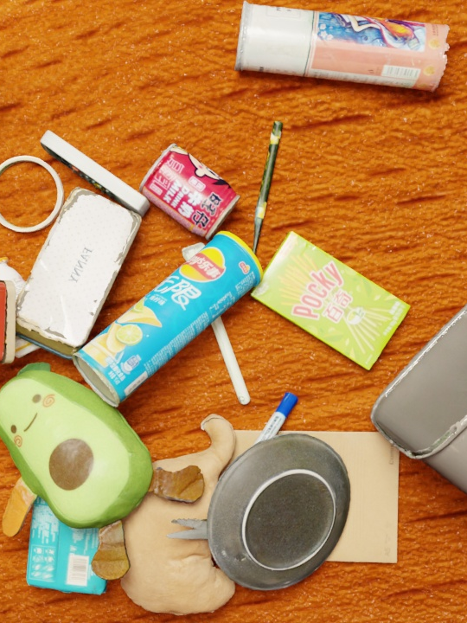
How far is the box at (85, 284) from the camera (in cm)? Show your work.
Edge pixels: (107, 198), (38, 345)
Actual size across the view ≈ 17.3 cm
Size in the image = √((107 - 38)² + (345 - 198)²) = 162 px
Focal length ≈ 790 px
Distance = focal length · actual size / size in the image = 790 · 17.3 / 162 = 84.4 cm
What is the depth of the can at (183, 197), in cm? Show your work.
Edge pixels: (152, 164), (225, 217)
Actual size across the view ≈ 9.8 cm
Size in the image = √((225 - 152)² + (217 - 164)²) = 90 px
Distance = focal length · actual size / size in the image = 790 · 9.8 / 90 = 86.0 cm
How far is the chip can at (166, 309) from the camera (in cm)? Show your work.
Edge pixels: (90, 385), (251, 252)
Actual size across the view ≈ 21.7 cm
Size in the image = √((251 - 90)² + (385 - 252)²) = 209 px
Distance = focal length · actual size / size in the image = 790 · 21.7 / 209 = 82.0 cm
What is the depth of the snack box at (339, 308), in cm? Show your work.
Edge pixels: (270, 262), (390, 339)
Actual size across the view ≈ 15.9 cm
Size in the image = √((390 - 270)² + (339 - 262)²) = 143 px
Distance = focal length · actual size / size in the image = 790 · 15.9 / 143 = 87.8 cm
